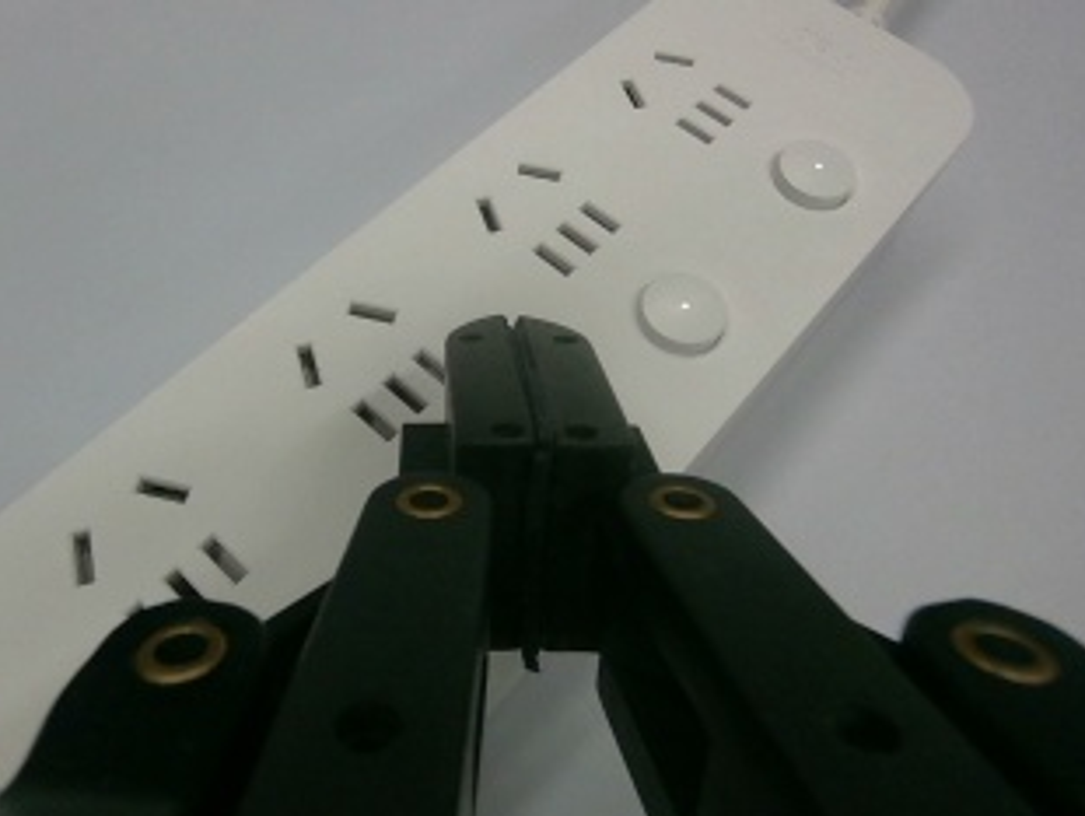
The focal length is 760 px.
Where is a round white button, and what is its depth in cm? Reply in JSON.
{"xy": [810, 166], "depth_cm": 14.1}
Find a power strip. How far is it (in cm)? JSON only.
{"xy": [673, 201], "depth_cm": 13.9}
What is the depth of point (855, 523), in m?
0.14
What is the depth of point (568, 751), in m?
0.12
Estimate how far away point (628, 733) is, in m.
0.08
